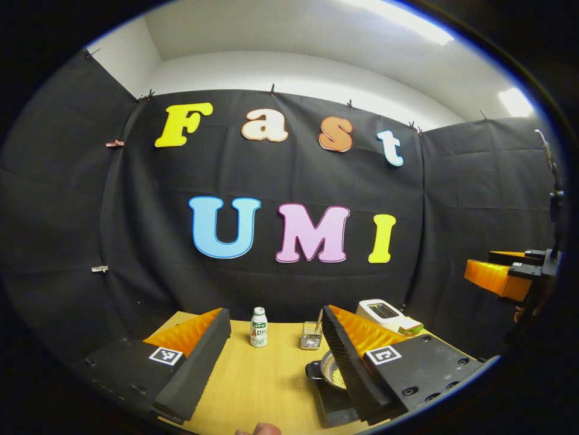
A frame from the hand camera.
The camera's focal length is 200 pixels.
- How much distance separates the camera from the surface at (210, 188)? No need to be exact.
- 32 inches from the camera.
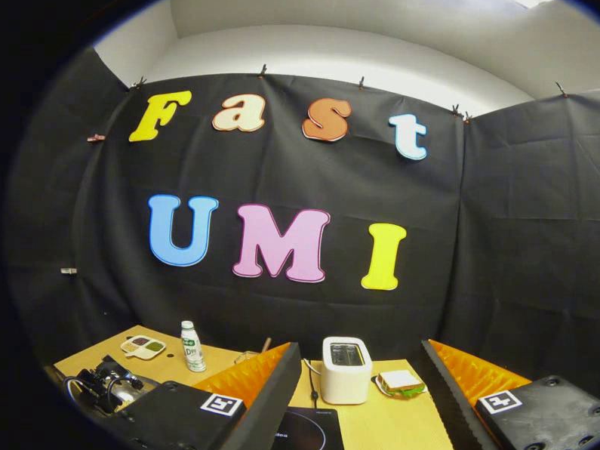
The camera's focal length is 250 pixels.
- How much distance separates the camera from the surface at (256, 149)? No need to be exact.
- 41 inches from the camera.
